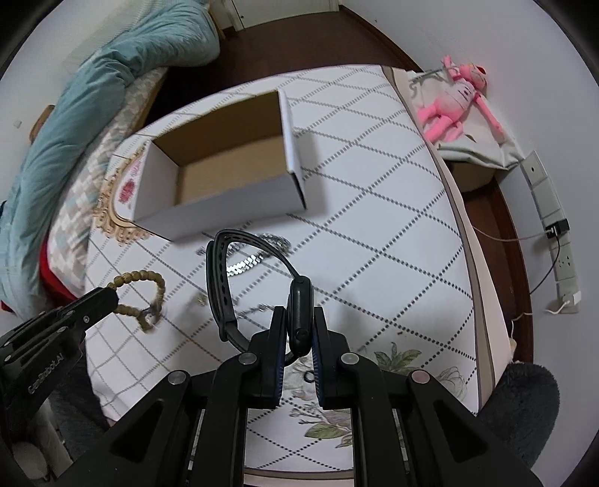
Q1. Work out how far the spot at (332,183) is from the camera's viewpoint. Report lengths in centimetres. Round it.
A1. 24 centimetres

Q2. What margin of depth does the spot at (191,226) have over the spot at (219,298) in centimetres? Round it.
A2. 11 centimetres

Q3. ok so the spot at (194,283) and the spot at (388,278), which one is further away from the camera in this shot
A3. The spot at (194,283)

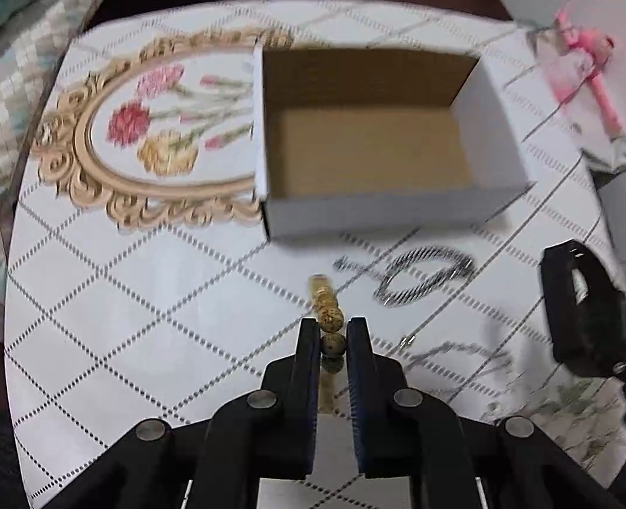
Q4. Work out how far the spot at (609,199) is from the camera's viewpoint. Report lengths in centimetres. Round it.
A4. 66 centimetres

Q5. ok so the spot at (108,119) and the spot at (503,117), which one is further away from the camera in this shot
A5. The spot at (108,119)

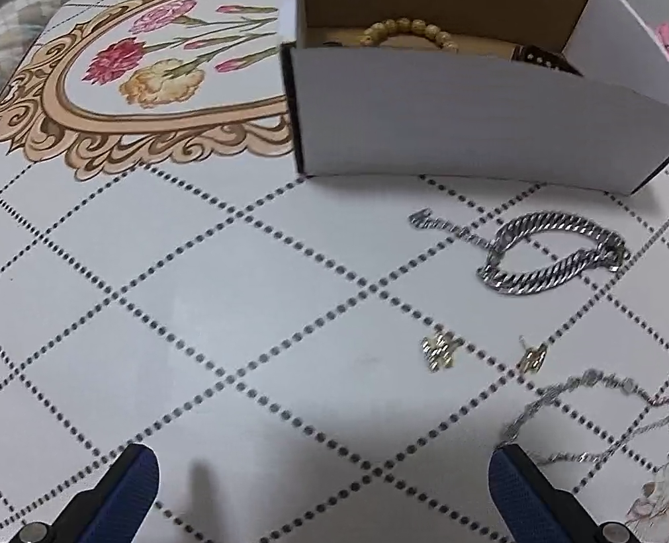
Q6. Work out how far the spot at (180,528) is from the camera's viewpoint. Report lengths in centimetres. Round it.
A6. 12 centimetres

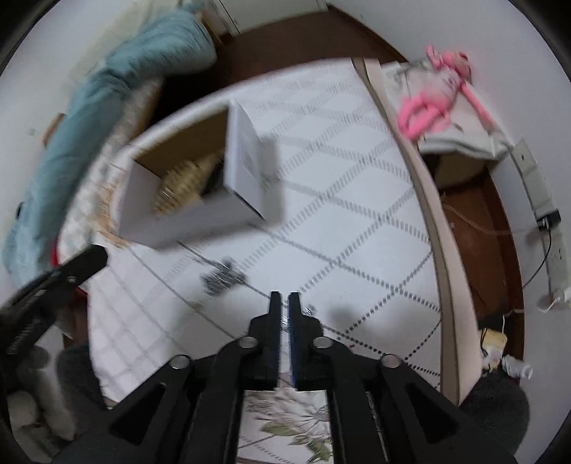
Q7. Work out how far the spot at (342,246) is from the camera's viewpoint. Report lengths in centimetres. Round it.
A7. 20 centimetres

